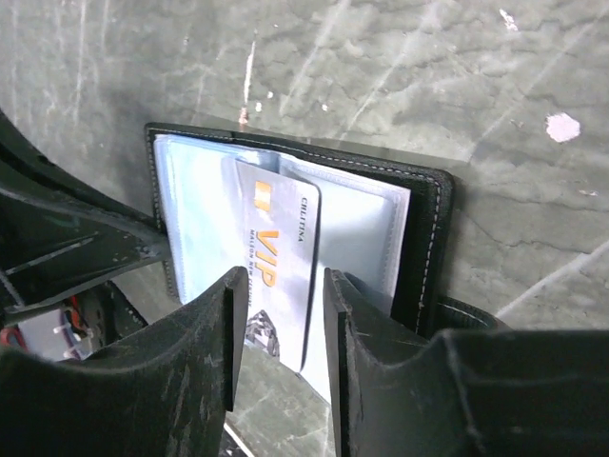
Question: Pick the farther one: the spot at (91,282) or the spot at (317,64).
Answer: The spot at (91,282).

Question: whats closer to the camera the spot at (247,210) or the spot at (463,404)
Answer: The spot at (463,404).

Question: What's the camera's distance to the spot at (251,303)?
Answer: 19.1 cm.

Question: Is the spot at (287,206) less than 20 cm away from where the picture was taken?
Answer: Yes.

Question: please estimate depth for the spot at (303,42)
Answer: 14.8 cm.

Question: How far is the spot at (247,210) located from the spot at (463,404)?
Answer: 15.2 cm.

Question: Estimate the real-world distance between the spot at (303,42) and the spot at (91,282).
Answer: 16.2 cm.

